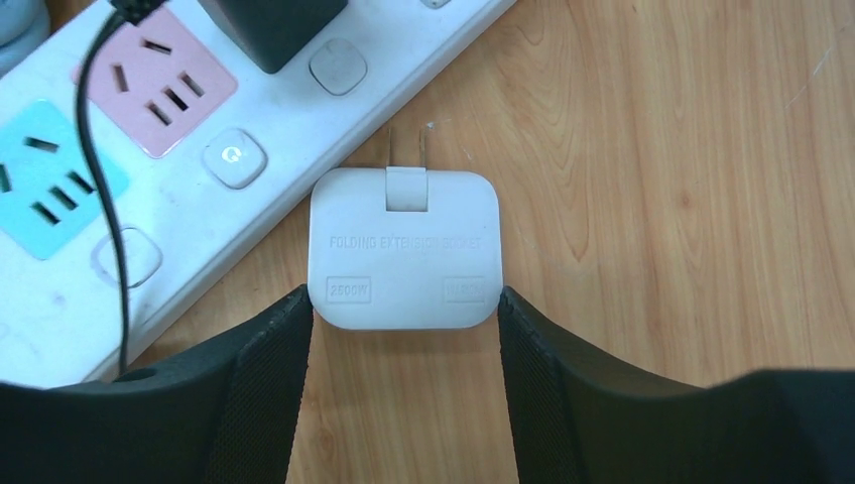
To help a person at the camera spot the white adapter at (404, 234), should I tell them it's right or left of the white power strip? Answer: right
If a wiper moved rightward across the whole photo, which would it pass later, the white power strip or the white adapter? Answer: the white adapter
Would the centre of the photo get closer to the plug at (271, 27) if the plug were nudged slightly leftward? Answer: no
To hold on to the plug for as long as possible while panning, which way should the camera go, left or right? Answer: left
